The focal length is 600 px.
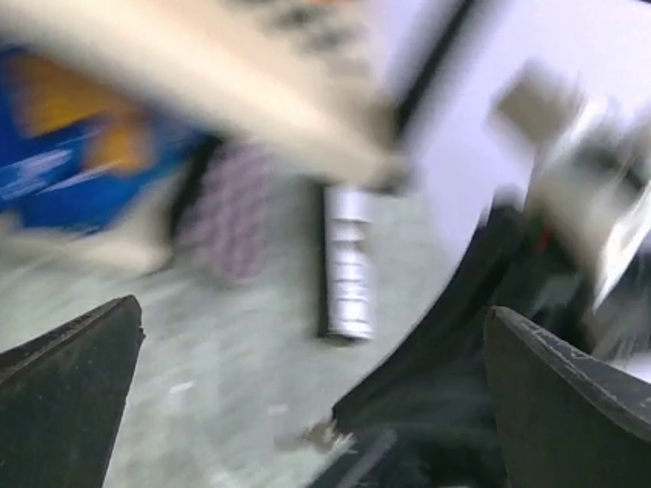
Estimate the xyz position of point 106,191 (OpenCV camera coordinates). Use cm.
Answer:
(-11.6, -2.8, 32.2)

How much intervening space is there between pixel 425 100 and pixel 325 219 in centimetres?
30.6

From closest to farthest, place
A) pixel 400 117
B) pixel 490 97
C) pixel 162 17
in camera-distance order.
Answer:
pixel 162 17, pixel 400 117, pixel 490 97

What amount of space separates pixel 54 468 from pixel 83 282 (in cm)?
34.1

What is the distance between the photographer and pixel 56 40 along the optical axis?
0.673 feet

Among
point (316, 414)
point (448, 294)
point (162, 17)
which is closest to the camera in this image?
point (162, 17)

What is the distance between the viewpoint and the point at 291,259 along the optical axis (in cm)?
61.1

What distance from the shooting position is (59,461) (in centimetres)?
10.8

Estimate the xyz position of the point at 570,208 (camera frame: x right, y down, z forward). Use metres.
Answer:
(0.090, -0.013, 0.220)

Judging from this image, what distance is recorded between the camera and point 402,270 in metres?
0.78

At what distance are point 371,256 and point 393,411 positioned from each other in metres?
0.47

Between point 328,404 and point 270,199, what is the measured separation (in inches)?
8.35

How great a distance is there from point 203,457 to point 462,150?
1.927 ft

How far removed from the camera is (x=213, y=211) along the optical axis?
20.33 inches

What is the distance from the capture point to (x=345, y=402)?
0.28 m

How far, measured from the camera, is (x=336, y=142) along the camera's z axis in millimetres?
297

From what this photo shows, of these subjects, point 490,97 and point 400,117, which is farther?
point 490,97

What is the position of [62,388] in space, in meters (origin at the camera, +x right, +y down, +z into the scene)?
(-0.047, 0.026, 0.108)

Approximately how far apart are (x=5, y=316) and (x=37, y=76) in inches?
5.99

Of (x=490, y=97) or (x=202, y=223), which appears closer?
(x=202, y=223)

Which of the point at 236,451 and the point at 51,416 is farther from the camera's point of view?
the point at 236,451

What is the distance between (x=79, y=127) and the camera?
315 millimetres

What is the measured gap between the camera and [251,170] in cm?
57.1
